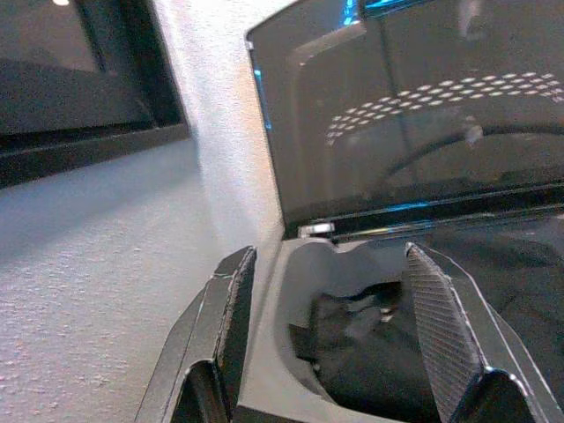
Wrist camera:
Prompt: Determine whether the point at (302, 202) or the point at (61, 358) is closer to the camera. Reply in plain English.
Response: The point at (61, 358) is closest.

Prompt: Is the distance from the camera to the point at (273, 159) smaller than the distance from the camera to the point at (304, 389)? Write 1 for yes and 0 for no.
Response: 0

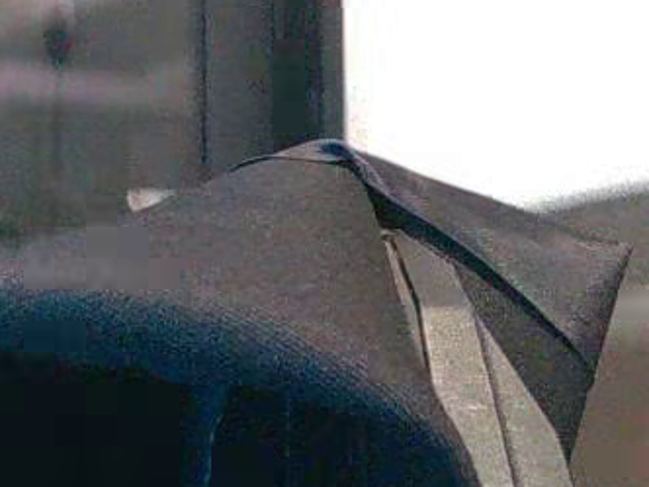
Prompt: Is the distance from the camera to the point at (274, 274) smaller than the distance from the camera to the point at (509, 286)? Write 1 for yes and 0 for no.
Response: 1

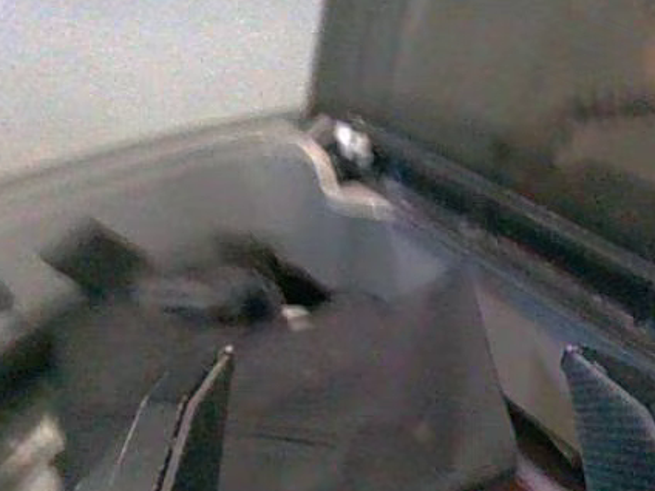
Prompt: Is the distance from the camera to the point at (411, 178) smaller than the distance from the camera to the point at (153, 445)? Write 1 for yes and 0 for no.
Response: 0

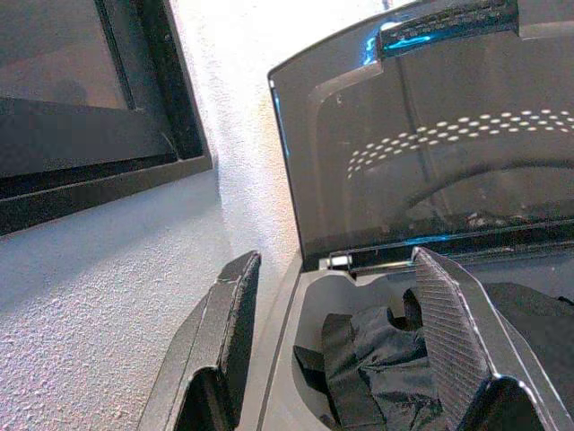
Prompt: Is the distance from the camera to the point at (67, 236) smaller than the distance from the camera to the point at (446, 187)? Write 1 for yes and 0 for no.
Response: 1

